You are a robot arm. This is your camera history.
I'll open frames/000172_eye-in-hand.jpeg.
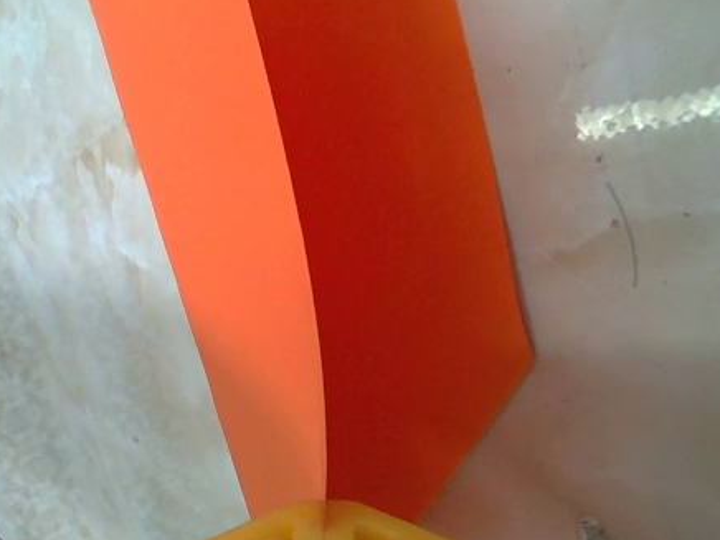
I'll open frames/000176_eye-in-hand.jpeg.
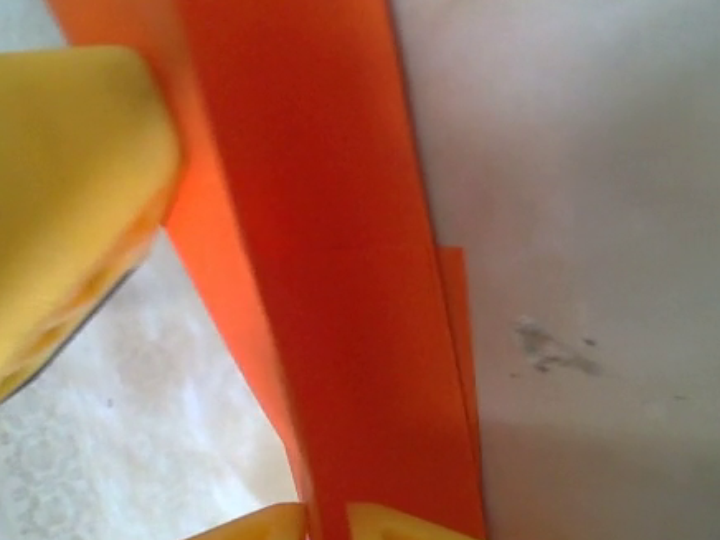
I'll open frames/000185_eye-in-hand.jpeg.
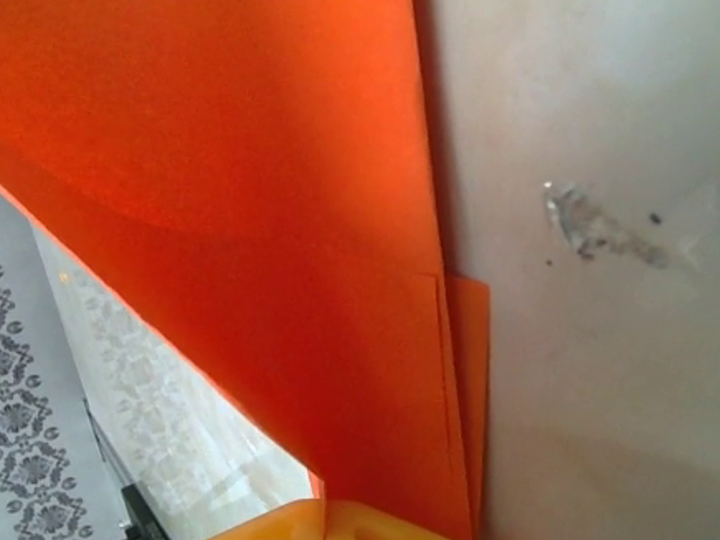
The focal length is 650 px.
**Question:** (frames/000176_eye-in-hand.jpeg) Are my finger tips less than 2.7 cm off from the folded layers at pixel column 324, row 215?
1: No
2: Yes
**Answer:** 1

